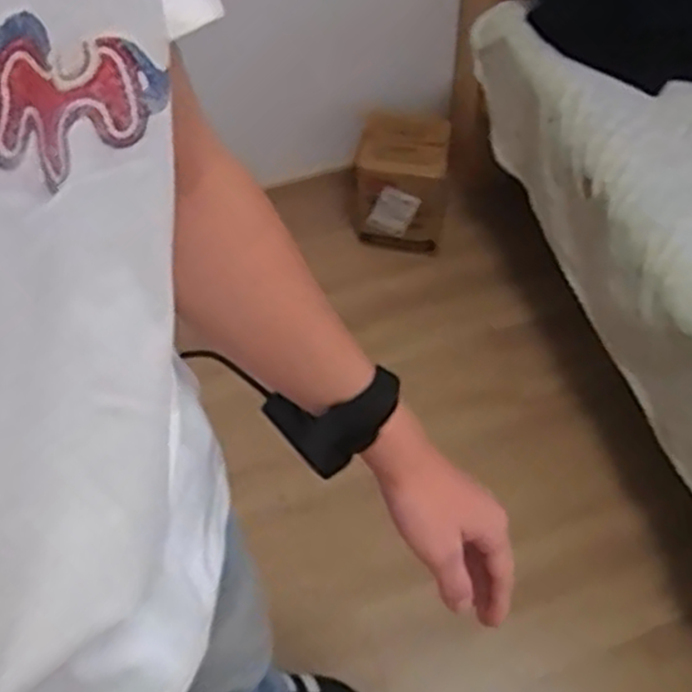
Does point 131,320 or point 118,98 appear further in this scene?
point 131,320

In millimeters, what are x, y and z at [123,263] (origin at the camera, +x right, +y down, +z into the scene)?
(-80, -31, 305)

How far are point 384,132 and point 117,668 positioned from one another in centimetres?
130.0

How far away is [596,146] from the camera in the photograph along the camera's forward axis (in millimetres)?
1223

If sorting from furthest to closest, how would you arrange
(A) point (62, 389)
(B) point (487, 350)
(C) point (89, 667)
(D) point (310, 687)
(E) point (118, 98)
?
(B) point (487, 350)
(D) point (310, 687)
(C) point (89, 667)
(A) point (62, 389)
(E) point (118, 98)

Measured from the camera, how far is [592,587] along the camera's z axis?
144.8 cm

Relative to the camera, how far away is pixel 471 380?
1.690 metres

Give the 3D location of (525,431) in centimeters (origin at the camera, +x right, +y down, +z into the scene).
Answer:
(35.9, 16.5, 160.4)

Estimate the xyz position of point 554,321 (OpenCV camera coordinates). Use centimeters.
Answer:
(42.0, -5.2, 160.0)

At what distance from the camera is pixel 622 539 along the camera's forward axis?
1.445 metres

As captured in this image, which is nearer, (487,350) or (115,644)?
(115,644)

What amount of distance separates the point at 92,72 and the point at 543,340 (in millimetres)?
1440

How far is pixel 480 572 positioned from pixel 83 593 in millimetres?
298

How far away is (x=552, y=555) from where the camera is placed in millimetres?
1499

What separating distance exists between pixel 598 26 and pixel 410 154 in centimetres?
42.9

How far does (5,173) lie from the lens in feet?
0.780

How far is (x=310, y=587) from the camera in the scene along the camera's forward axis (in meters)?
1.439

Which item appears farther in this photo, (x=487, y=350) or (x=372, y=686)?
(x=487, y=350)

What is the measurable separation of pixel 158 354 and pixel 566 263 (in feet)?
3.717

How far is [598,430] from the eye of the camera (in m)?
1.511

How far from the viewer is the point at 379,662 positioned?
1.386 m

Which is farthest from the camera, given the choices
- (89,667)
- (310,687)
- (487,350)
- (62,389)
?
(487,350)

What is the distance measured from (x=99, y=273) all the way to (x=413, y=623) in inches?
49.16
